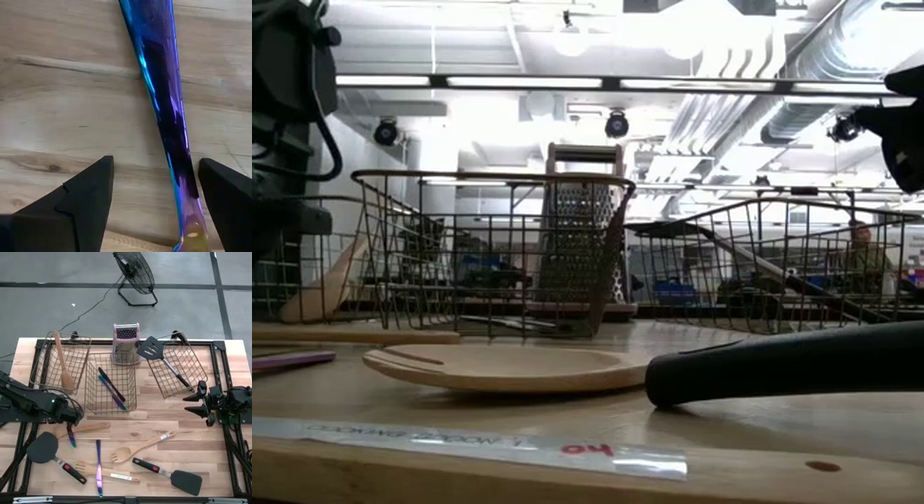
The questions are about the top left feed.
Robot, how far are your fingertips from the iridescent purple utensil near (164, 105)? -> That's about 3.1 centimetres.
